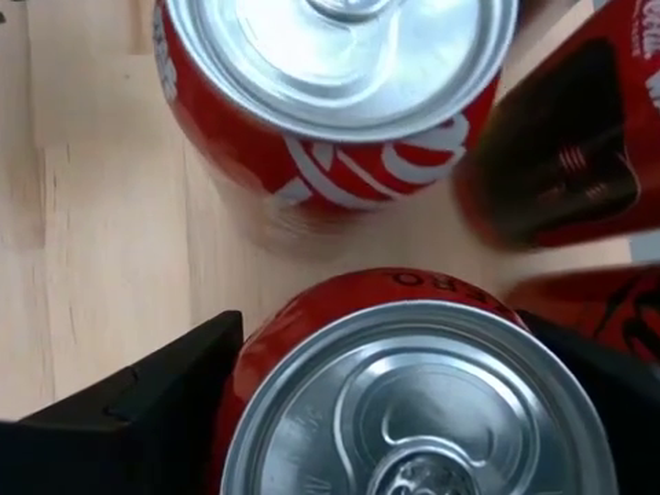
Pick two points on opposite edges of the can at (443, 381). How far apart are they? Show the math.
Actual size ≈ 5.4 cm
Edge pixels: (228, 381), (576, 381)
Apparent size = 576 − 228 = 348 px
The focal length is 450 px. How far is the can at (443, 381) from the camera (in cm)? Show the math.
Depth = focal length × actual size ÷ apparent size = 450 × 5.4 ÷ 348 = 7.0 cm
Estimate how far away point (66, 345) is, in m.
0.30
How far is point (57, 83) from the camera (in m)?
0.32
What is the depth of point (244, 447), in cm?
6.3
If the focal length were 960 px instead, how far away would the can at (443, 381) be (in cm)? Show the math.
Depth = focal length × actual size ÷ apparent size = 960 × 5.4 ÷ 348 = 14.9 cm
